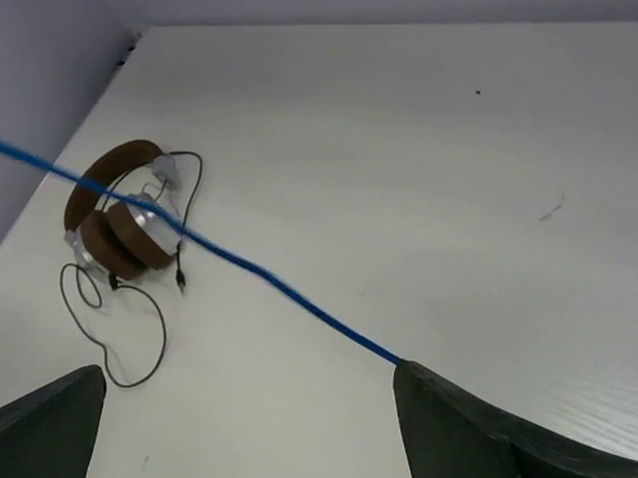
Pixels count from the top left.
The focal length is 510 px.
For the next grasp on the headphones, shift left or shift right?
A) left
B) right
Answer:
A
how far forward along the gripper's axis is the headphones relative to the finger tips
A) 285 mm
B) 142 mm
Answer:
A
